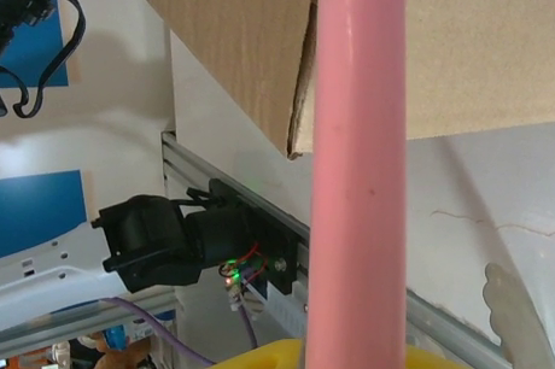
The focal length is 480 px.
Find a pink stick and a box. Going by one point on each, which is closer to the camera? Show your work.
Pink stick: pixel (355, 346), depth ≈ 5.7 cm
Box: pixel (537, 3), depth ≈ 13.9 cm
Compare the depths: 5.7 < 13.9
Answer: pink stick
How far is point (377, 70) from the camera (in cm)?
6.1
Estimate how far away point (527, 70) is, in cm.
15.9
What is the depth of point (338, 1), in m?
0.063
